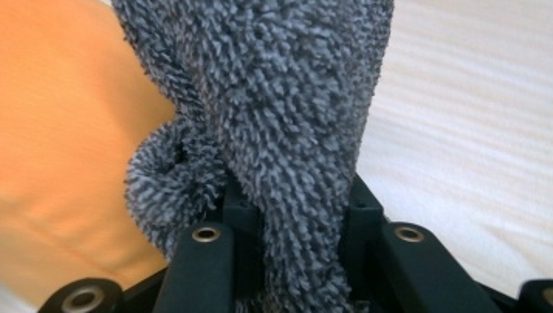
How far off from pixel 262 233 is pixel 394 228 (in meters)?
0.029

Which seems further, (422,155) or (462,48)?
(462,48)

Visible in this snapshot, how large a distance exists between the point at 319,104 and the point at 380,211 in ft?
0.092

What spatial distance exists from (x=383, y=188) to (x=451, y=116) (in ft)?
0.220

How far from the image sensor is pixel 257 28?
70 mm

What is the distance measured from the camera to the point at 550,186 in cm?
19.1

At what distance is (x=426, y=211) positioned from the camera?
0.183m

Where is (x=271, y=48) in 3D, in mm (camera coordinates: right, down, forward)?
(-1, -22, 71)

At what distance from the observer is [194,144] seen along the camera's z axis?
92 mm

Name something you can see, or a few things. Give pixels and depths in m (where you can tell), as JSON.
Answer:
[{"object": "grey cloth", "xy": [279, 90], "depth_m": 0.071}, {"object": "orange toy", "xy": [31, 129]}]

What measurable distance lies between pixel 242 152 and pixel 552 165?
204 mm

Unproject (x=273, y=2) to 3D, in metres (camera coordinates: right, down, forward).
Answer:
(-0.001, -0.032, 0.069)

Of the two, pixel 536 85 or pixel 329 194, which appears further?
pixel 536 85

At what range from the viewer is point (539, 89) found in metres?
0.222

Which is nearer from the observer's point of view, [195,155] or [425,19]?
[195,155]

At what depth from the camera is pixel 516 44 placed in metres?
0.238

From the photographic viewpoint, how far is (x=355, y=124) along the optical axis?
8.0 cm

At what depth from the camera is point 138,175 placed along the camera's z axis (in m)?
0.093
